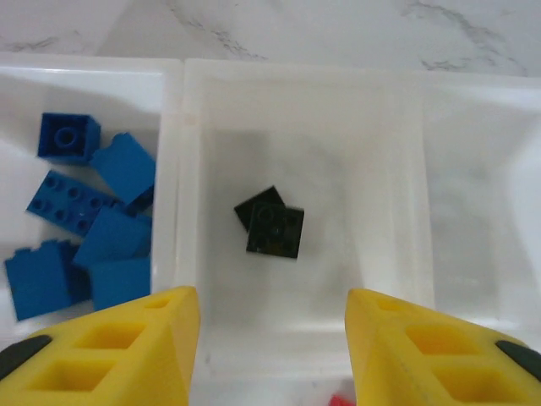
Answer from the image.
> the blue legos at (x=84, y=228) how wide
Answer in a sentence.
The physical width of the blue legos at (x=84, y=228) comes out to 4.2 cm.
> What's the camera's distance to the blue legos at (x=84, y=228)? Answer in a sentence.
Measured from the camera, the blue legos at (x=84, y=228) is 21.2 cm away.
